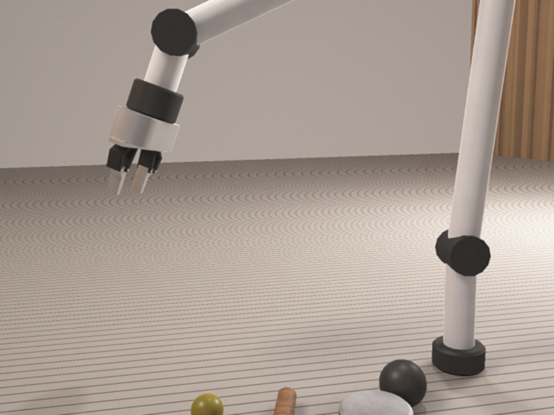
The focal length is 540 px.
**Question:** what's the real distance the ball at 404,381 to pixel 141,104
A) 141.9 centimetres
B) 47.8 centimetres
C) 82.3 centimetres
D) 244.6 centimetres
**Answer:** B

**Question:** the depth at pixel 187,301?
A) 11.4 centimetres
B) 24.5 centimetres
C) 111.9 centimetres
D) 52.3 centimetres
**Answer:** C

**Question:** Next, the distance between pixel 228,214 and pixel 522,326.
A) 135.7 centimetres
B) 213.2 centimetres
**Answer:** A

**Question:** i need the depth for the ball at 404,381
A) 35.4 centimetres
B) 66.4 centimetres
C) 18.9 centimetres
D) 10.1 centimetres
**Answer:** B

